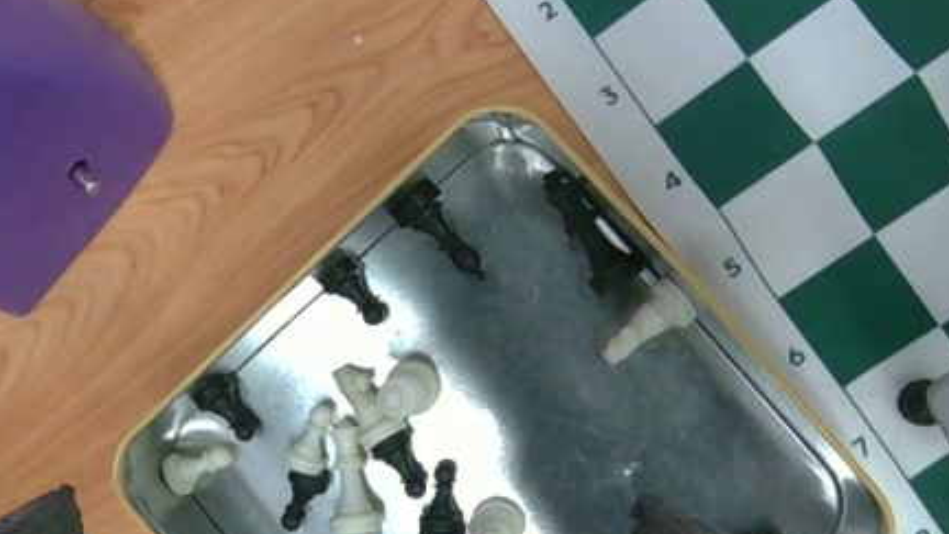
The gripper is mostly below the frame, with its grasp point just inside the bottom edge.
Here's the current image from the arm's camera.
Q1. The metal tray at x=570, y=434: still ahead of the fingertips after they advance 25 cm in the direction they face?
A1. no

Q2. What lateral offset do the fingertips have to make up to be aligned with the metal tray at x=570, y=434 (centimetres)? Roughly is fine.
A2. About 7 cm right, I think.

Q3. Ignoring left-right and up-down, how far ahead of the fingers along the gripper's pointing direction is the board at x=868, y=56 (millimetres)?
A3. 205 mm forward.

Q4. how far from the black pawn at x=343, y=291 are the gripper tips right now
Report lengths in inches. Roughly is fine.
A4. The gap is 8 in.

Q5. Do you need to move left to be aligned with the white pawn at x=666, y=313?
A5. no

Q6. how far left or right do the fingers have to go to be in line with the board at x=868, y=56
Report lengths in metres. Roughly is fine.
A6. For the board at x=868, y=56: 0.17 m right.

